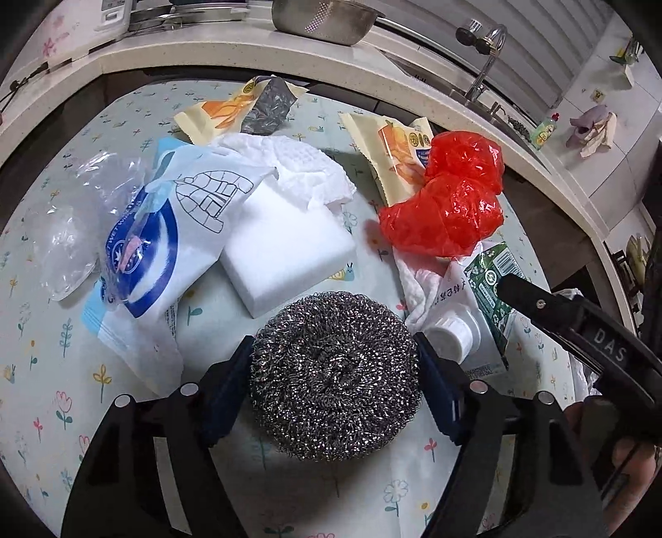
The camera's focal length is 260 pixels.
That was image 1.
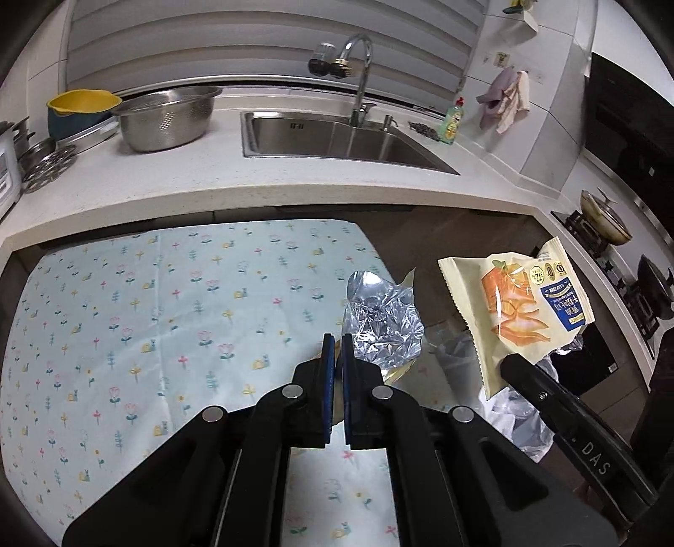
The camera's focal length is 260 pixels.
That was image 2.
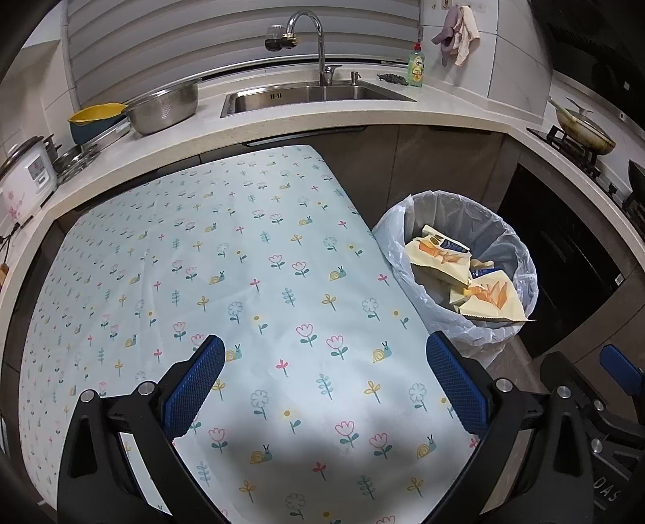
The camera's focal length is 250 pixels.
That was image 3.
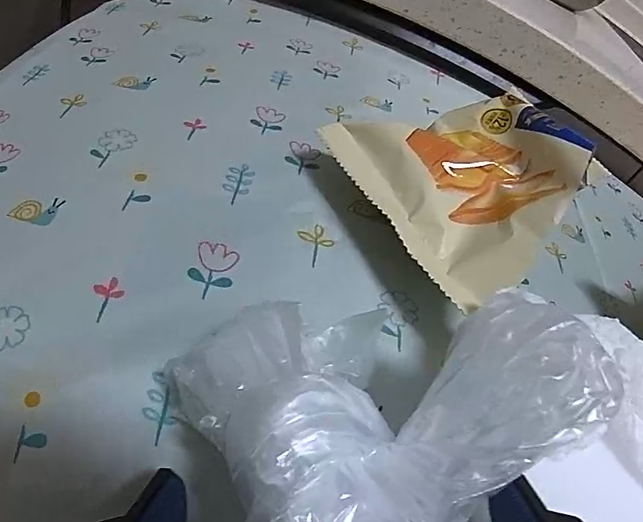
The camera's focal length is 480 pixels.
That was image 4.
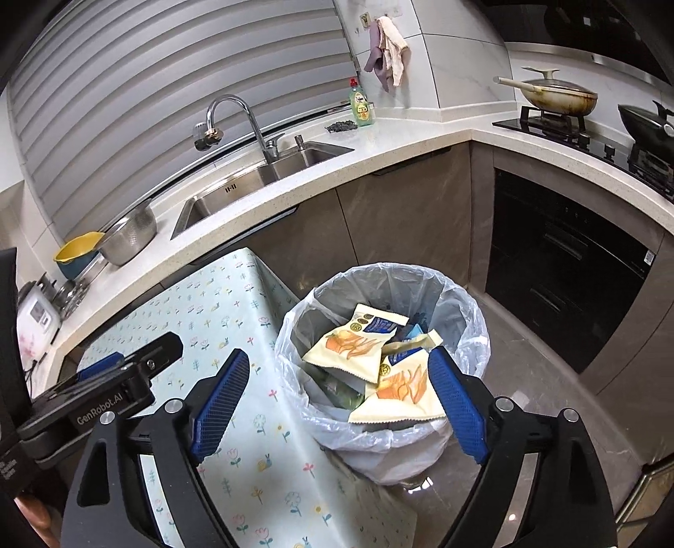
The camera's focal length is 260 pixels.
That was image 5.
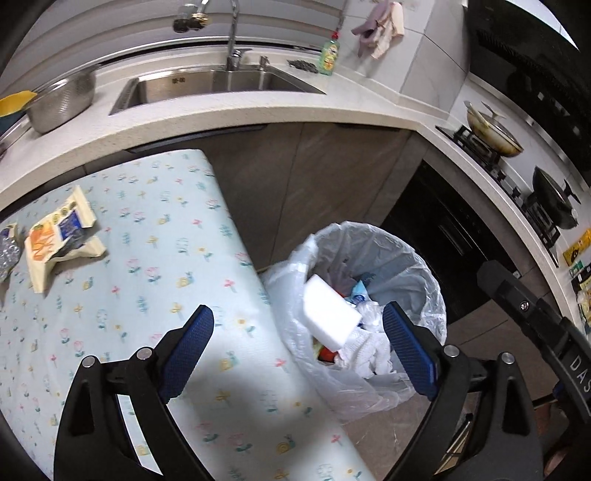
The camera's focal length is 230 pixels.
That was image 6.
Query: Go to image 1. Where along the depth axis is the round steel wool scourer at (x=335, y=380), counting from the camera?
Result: 9.1 centimetres
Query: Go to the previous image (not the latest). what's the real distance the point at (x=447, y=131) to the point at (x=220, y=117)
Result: 89.5 centimetres
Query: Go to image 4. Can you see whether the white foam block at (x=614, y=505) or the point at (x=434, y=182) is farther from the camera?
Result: the point at (x=434, y=182)
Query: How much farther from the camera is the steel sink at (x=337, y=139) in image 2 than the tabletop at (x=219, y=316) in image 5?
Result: 42.4 centimetres
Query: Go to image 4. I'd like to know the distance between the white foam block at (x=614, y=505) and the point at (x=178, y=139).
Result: 21.8 centimetres
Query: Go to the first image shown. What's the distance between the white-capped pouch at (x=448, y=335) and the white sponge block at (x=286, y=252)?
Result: 9.8 centimetres
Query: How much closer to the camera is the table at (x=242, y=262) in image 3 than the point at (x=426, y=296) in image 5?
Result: 9.4 centimetres
